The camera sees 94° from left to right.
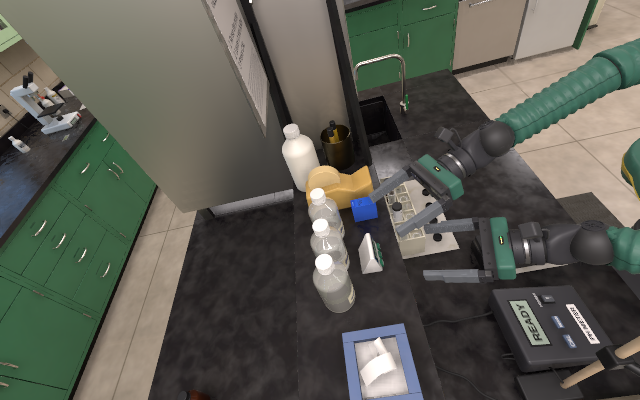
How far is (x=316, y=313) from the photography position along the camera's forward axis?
648 millimetres

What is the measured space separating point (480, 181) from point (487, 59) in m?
2.600

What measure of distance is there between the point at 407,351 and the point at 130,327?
7.399 feet

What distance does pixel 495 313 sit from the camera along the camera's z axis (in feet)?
2.486

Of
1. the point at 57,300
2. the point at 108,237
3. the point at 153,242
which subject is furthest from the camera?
the point at 153,242

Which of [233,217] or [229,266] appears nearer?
[229,266]

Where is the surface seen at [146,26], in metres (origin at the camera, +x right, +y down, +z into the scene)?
(-0.413, -0.413, 0.717)

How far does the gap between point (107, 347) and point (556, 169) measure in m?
3.334

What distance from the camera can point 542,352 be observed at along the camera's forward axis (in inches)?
25.59

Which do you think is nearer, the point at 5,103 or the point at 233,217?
the point at 233,217

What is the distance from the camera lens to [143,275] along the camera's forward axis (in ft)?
7.777

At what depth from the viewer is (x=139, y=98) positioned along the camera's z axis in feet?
2.774

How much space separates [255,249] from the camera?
1098mm

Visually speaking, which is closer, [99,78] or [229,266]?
[99,78]

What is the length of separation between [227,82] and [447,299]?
854 mm

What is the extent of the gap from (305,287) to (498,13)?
319.5cm

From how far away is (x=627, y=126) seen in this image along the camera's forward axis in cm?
222.6

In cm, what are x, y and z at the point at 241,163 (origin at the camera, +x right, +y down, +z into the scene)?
(-27.3, -12.7, 104.5)

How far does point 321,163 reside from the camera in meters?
0.964

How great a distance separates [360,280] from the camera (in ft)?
2.211

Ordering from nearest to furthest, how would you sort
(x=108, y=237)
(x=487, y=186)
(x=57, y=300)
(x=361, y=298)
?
(x=361, y=298)
(x=487, y=186)
(x=57, y=300)
(x=108, y=237)

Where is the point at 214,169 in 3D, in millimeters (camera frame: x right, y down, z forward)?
(-370, -107, 1055)

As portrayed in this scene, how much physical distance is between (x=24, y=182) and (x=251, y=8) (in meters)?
2.139
